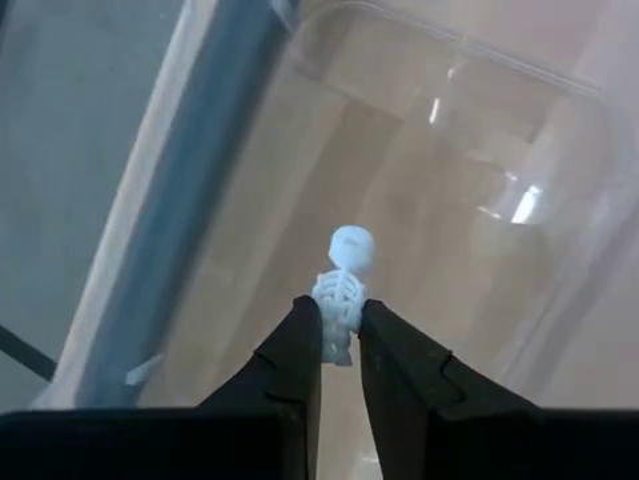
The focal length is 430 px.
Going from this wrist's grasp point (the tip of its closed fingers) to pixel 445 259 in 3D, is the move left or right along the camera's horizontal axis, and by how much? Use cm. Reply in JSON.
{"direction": "right", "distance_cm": 3.9}

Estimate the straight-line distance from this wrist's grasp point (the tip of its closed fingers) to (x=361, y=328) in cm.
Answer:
1.0

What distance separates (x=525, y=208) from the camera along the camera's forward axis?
0.493 ft

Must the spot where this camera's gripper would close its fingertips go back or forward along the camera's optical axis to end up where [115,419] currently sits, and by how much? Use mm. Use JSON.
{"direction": "back", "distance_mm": 75}

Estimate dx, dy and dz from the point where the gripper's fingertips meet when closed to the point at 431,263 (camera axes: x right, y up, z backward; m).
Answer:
(0.035, 0.012, -0.048)

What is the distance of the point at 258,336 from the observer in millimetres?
174

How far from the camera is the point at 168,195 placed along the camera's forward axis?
152mm

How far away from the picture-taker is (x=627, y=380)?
150 mm

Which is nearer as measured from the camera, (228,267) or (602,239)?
(602,239)

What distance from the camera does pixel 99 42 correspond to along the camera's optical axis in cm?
17.4

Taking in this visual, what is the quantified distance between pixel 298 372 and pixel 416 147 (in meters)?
0.109

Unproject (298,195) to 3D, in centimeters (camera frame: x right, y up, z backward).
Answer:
(-0.8, 1.7, -16.5)

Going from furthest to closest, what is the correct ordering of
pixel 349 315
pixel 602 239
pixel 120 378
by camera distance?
1. pixel 120 378
2. pixel 602 239
3. pixel 349 315

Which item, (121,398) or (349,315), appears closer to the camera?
(349,315)

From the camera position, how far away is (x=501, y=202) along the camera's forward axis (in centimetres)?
15.1

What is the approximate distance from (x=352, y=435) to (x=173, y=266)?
9.8cm

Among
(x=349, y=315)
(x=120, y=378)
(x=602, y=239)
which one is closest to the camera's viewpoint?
(x=349, y=315)

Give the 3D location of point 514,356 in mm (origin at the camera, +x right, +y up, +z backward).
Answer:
(70, -42, -156)

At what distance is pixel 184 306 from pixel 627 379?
6.52 inches

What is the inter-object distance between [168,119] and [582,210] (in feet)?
0.479

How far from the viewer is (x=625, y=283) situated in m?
0.147

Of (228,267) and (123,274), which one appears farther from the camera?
(228,267)

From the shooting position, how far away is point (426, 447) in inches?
2.54

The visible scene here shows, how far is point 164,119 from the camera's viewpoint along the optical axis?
15.5 centimetres

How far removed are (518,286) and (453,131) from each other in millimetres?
59

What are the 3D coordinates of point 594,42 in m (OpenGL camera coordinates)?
(0.088, 0.063, -0.141)

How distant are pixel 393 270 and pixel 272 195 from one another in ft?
0.177
